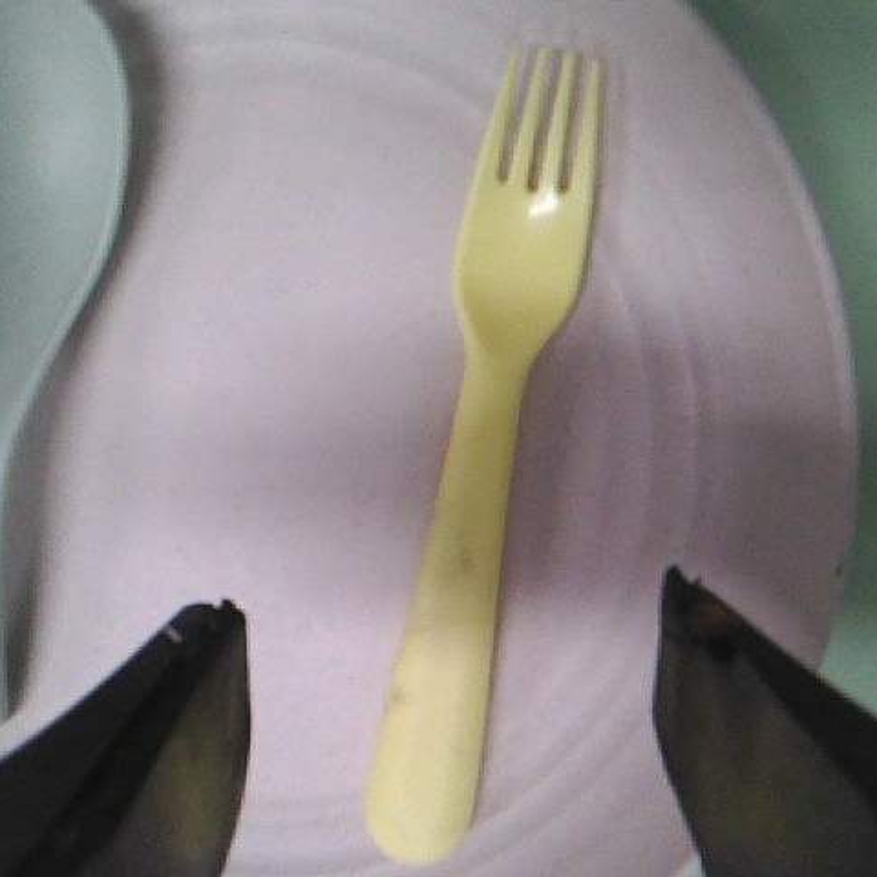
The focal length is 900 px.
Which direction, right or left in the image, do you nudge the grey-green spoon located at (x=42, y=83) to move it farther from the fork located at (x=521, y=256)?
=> left
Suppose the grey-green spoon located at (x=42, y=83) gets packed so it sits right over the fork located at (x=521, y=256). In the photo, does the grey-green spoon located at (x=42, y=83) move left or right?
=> right
